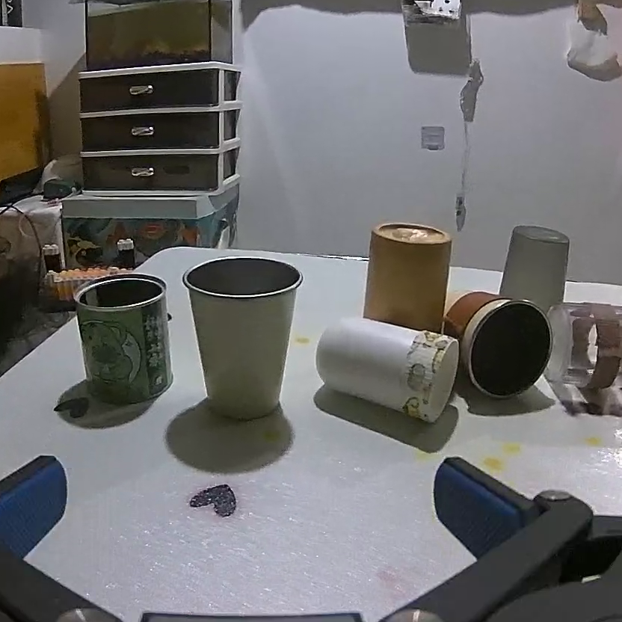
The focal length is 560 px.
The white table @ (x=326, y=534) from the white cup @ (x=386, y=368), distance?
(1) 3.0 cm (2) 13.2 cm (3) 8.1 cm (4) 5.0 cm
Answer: 2
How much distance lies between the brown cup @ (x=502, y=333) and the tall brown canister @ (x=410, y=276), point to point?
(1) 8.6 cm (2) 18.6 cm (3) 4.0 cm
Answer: 1
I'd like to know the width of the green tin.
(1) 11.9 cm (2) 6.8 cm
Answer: 2
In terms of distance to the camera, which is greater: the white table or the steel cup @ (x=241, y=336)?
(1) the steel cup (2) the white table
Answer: 1
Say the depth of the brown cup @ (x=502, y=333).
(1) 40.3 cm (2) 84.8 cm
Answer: 1
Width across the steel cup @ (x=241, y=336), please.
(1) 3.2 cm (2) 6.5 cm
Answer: 2
